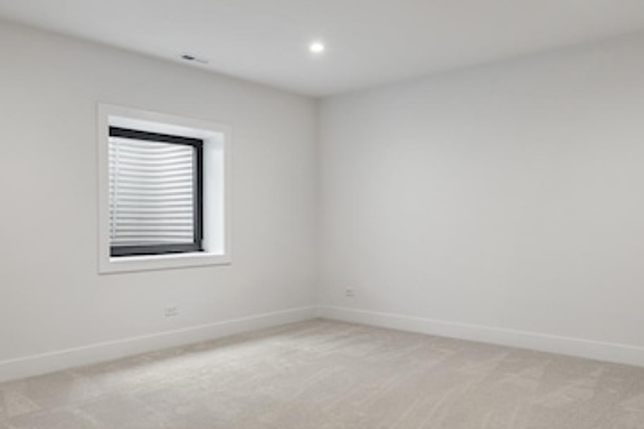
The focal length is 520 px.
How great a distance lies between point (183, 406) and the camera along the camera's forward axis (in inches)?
131

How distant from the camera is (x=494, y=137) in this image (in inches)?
200

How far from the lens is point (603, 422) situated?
3.05m

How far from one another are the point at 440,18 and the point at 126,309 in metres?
3.59

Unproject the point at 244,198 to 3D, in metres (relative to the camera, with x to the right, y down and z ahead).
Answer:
(-0.85, -0.17, 5.69)

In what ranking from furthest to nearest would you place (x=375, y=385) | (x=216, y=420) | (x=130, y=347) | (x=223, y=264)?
(x=223, y=264), (x=130, y=347), (x=375, y=385), (x=216, y=420)

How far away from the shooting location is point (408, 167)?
571 cm

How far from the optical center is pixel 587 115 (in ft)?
14.9

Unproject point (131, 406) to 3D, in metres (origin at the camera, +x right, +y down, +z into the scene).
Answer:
(-1.23, 1.25, 3.32)

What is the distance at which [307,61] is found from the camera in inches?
197

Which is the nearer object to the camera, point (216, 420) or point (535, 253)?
point (216, 420)

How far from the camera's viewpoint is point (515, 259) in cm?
492

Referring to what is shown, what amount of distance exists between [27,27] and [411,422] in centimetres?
402

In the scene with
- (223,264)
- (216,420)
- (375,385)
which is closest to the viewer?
(216,420)

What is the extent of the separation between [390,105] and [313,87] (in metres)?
0.90

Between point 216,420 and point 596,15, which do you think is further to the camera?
point 596,15

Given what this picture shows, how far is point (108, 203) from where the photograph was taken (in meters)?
4.50

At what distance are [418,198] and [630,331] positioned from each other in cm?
231

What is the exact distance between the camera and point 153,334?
4.79 m

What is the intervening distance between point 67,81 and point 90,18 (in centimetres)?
63

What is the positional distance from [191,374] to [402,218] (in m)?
2.84

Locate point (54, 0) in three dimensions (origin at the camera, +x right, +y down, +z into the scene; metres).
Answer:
(-1.84, -1.47, 3.61)
